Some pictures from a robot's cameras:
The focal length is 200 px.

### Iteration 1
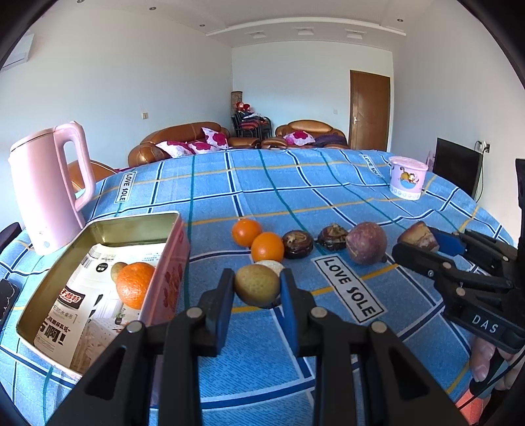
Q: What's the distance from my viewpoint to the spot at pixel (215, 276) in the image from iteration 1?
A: 20 cm.

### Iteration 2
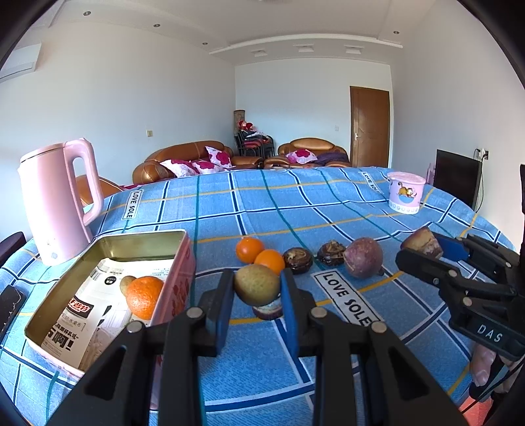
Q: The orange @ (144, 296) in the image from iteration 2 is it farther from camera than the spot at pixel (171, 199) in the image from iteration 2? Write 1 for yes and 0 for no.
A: 0
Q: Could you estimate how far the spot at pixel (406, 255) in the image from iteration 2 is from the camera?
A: 11 cm or so.
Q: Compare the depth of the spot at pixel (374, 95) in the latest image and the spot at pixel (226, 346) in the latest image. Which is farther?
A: I think the spot at pixel (374, 95) in the latest image.
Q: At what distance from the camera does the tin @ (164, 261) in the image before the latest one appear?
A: Looks like 15 cm.
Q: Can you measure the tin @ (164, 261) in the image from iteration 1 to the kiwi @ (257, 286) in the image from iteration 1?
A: The distance is about 9 cm.
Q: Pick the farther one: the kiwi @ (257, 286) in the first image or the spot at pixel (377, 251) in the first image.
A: The spot at pixel (377, 251) in the first image is further.
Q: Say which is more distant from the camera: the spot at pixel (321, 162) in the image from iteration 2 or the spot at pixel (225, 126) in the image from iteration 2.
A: The spot at pixel (225, 126) in the image from iteration 2, I'd say.
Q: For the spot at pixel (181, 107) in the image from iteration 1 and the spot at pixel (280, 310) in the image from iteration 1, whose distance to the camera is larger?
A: It would be the spot at pixel (181, 107) in the image from iteration 1.
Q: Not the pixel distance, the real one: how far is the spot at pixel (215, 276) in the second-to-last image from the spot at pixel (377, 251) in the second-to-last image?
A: That's roughly 17 cm.
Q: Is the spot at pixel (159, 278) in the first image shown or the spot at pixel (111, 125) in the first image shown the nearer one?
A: The nearer one is the spot at pixel (159, 278) in the first image shown.
